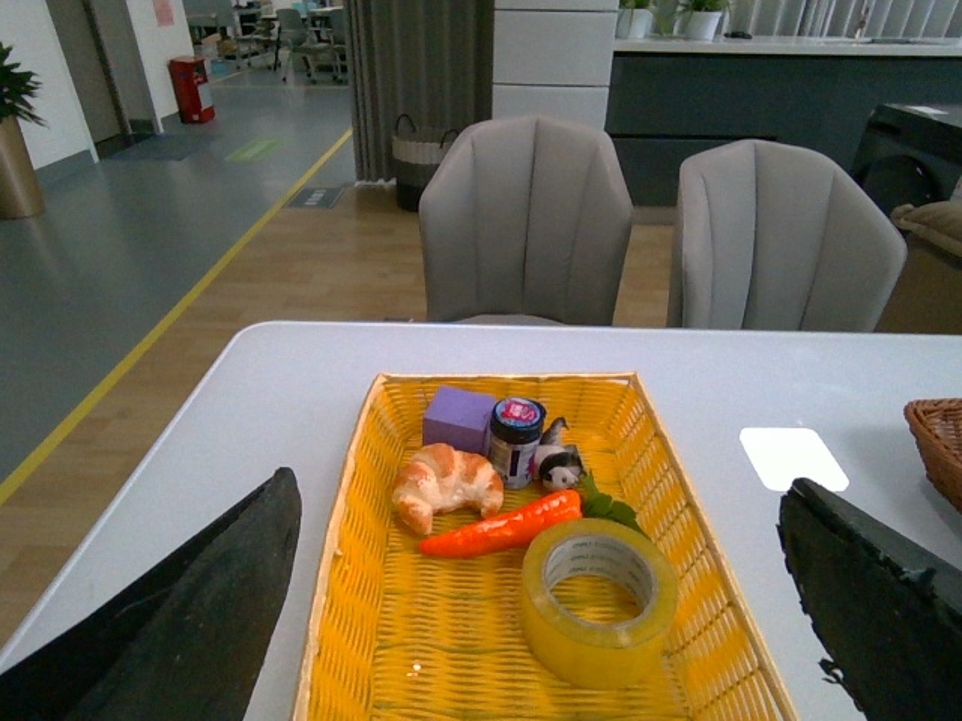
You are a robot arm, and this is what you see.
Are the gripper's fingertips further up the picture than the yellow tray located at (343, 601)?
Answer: Yes.
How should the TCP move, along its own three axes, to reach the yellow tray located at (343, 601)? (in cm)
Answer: 10.1cm left, 27.0cm down, 19.4cm forward.
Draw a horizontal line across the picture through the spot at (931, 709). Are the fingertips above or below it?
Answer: Above.
